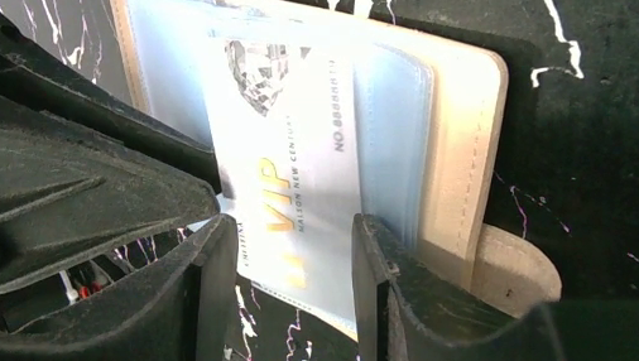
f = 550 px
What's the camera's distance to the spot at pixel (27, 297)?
roughly 393 millimeters
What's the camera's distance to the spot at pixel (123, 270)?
roughly 370 millimeters
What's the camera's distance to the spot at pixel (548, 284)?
roughly 120 millimeters
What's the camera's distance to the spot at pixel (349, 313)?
roughly 170 millimeters
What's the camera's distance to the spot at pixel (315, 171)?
roughly 150 millimeters
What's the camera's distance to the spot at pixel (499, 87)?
roughly 107 millimeters
